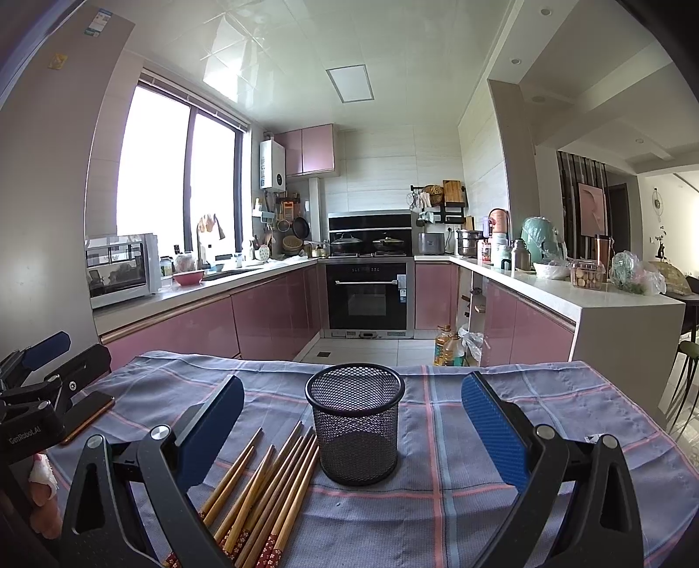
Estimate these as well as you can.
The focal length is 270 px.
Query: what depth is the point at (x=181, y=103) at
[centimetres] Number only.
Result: 128.4
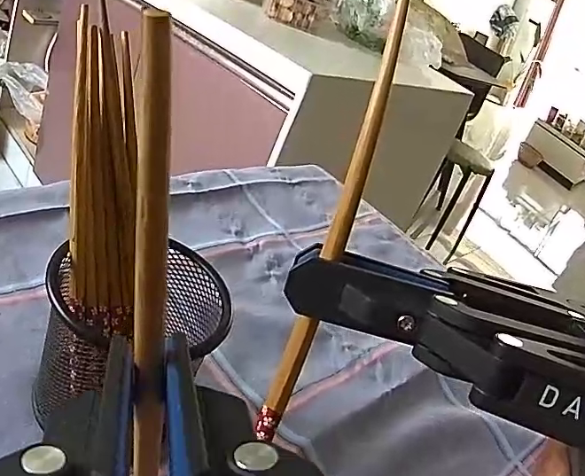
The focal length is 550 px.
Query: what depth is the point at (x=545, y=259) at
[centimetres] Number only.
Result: 391.5
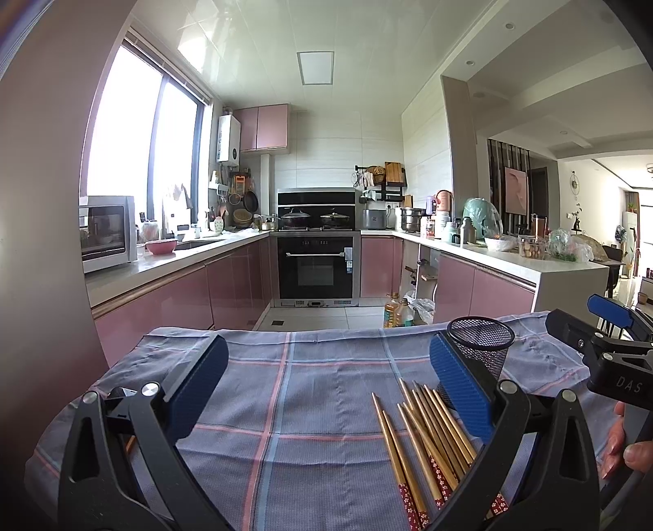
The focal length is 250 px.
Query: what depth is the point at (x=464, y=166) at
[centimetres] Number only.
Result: 167.7
